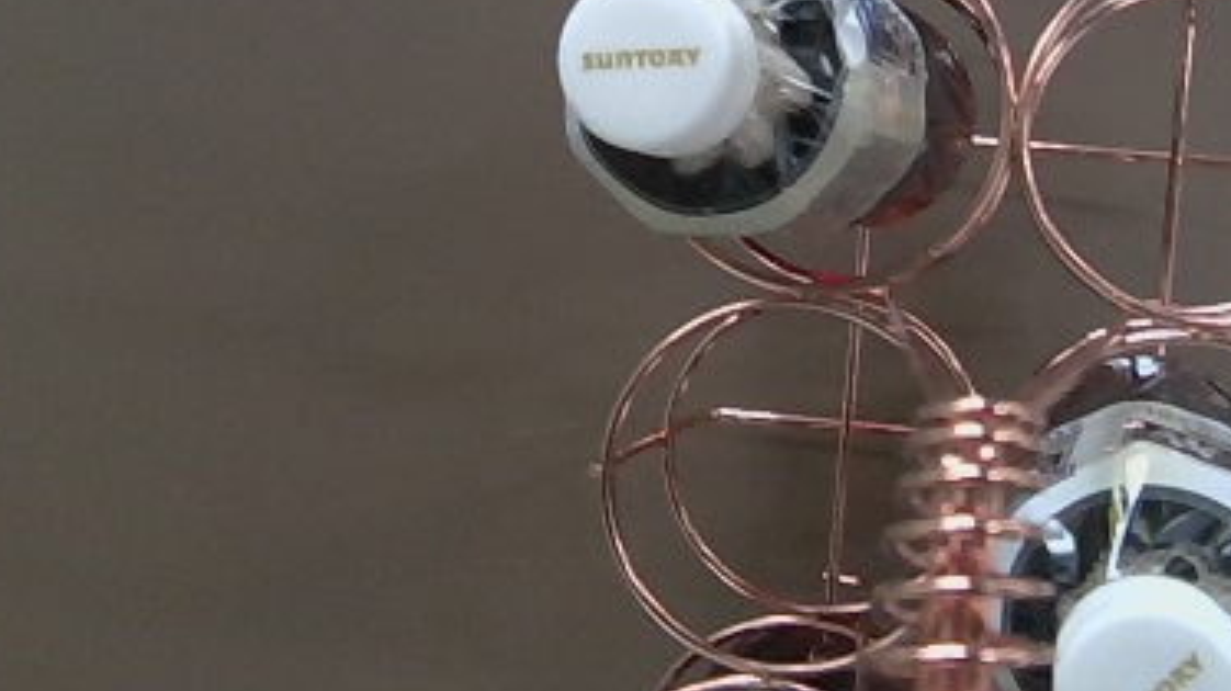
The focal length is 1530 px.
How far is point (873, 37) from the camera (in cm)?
31.8
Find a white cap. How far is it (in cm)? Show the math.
Pixel: (653, 54)
Edges: (565, 31), (756, 95)
Size in pixels = sqrt((756 - 565)^2 + (95 - 31)^2) = 201 px
Actual size: about 3.9 cm
Depth = focal length * actual size / size in pixels = 1530 * 3.9 / 201 = 29.7 cm
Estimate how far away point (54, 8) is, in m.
0.491
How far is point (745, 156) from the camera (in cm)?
31.2
